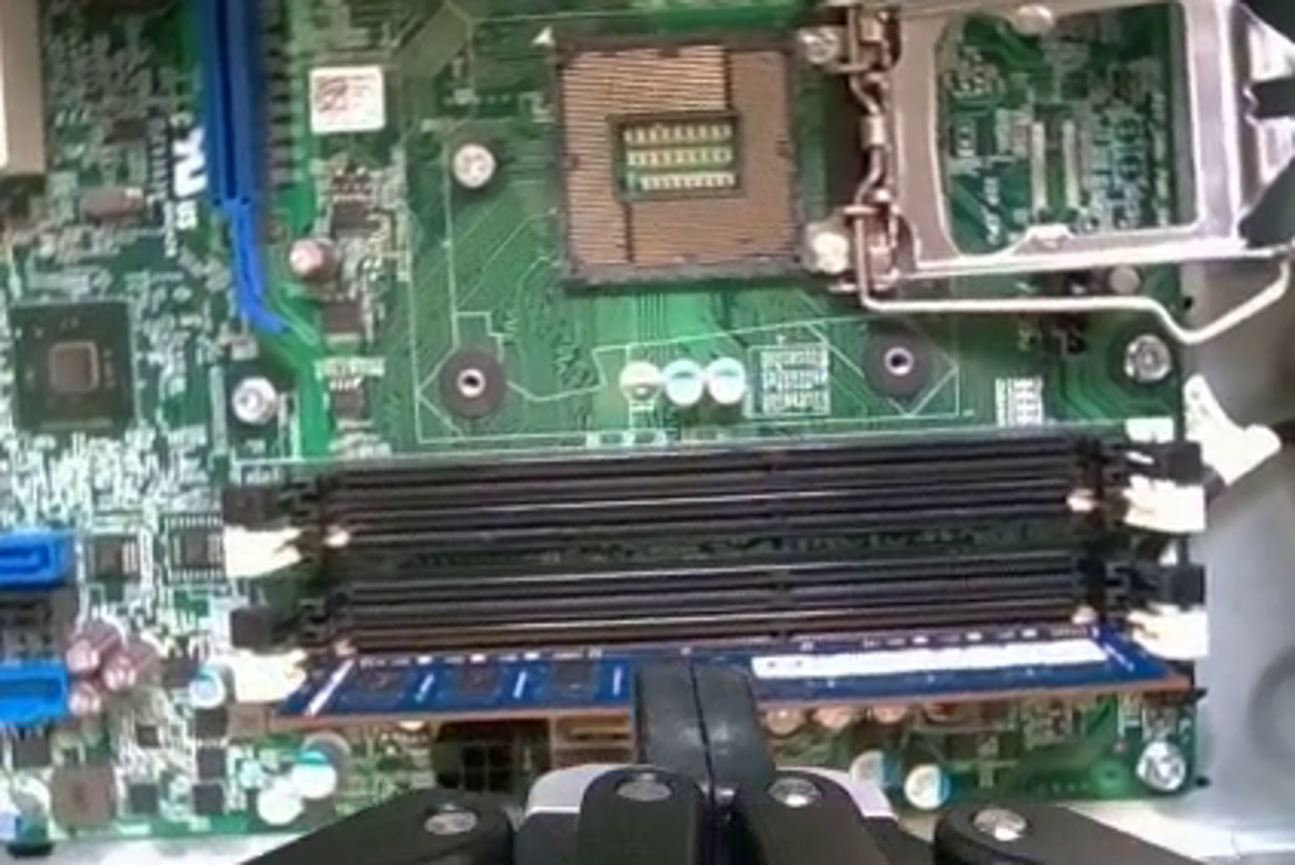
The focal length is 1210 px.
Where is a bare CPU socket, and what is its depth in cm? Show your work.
Pixel: (682, 154)
Edges: (673, 43), (684, 275)
Size in pixels = √((684 − 673)² + (275 − 43)²) = 232 px
Physical size ≈ 4.0 cm
Depth = focal length × physical size / size in pixels = 1210 × 4.0 / 232 = 20.9 cm
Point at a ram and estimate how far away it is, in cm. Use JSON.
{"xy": [926, 664], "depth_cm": 18.4}
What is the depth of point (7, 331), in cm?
21.8
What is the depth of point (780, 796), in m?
0.12
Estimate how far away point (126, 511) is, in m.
0.22
